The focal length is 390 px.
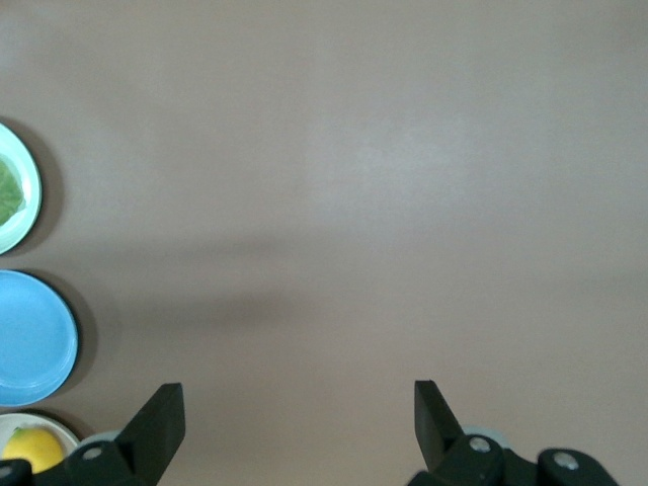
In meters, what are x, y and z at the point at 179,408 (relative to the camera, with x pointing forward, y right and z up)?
(0.145, -0.055, -0.061)

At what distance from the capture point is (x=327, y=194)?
554mm

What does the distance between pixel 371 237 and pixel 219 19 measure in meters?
0.36

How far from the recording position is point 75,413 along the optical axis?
23.20 inches

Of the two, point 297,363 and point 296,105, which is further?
point 297,363

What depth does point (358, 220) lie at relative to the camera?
55.8 centimetres

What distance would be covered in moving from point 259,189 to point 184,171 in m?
0.11

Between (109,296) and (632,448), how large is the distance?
815 millimetres

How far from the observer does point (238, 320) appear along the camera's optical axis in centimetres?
57.4

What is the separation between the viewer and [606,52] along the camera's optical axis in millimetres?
531

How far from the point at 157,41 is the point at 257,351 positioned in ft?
1.51

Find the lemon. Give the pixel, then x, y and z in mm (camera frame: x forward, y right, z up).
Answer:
[33, 446], at (546, -411, -283)

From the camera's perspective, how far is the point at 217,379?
58.3cm

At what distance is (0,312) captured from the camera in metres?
0.56

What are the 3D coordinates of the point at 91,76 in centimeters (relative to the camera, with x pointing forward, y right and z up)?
(53.9, -32.7, 23.4)

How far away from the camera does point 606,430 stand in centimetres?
58.8
